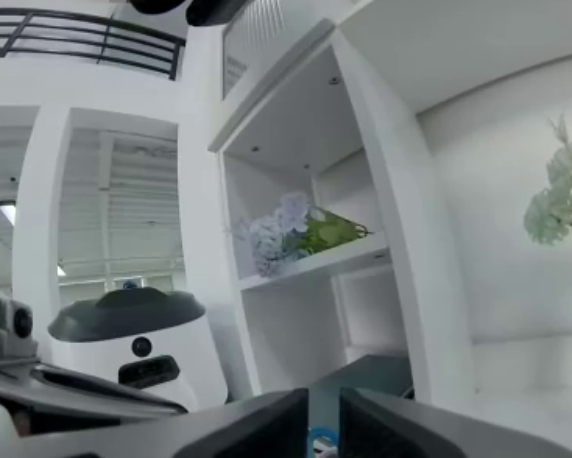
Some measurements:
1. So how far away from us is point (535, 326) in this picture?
About 8.4 inches.
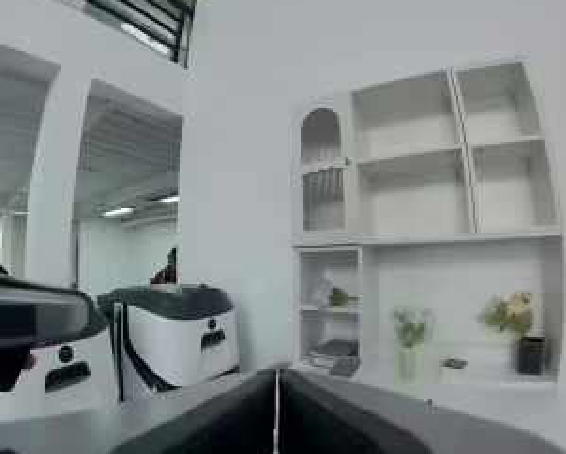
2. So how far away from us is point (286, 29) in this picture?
About 66.1 inches.
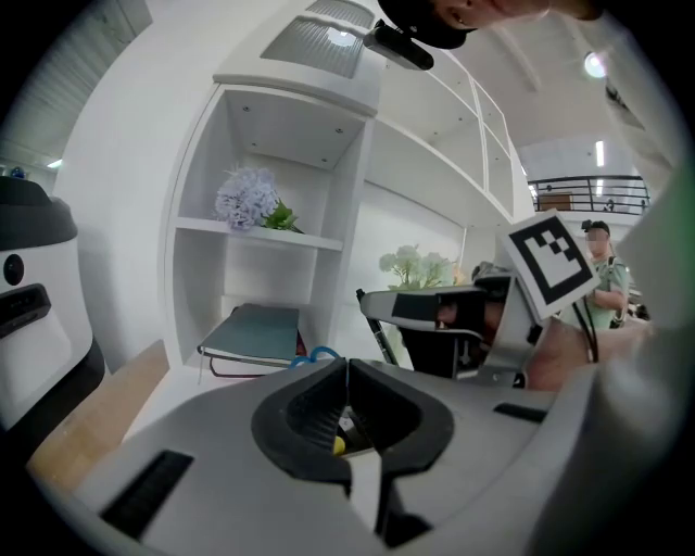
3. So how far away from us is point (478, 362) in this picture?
About 3.7 inches.
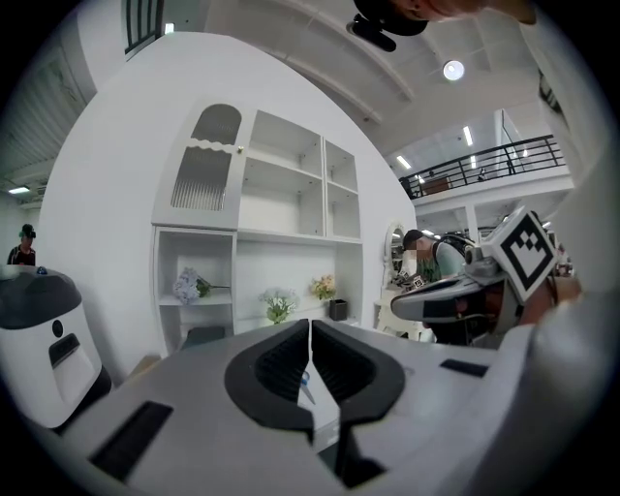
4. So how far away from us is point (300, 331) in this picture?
About 3.6 inches.
